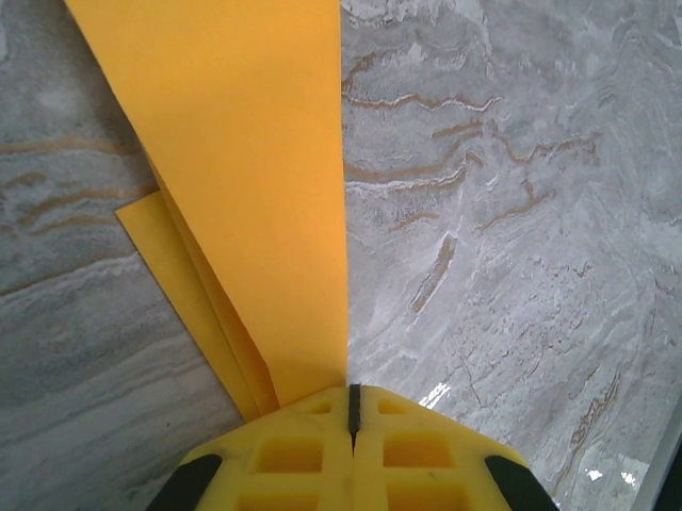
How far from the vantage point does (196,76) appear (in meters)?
0.068

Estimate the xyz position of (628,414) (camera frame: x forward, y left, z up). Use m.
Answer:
(0.210, -0.143, -0.080)

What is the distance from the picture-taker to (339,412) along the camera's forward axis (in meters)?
0.077

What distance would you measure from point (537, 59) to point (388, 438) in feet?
0.432

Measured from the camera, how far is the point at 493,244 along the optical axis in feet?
0.424

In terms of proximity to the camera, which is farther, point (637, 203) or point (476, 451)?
point (637, 203)

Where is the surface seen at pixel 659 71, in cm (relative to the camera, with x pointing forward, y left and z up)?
(20.8, -15.7, 9.3)

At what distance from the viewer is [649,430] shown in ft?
0.757

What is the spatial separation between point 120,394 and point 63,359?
0.42 inches

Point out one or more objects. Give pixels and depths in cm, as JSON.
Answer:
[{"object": "paper", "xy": [245, 160], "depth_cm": 7.4}]

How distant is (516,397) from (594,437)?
0.075 metres

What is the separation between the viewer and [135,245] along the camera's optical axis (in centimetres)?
6.8

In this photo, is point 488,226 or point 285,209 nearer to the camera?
point 285,209

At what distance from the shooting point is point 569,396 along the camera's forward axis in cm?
16.8

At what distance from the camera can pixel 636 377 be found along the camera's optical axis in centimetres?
21.4

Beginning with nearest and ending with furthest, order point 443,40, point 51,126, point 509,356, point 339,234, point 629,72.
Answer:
point 51,126
point 339,234
point 443,40
point 509,356
point 629,72

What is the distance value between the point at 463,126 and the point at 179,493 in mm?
107

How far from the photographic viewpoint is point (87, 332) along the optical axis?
0.065m
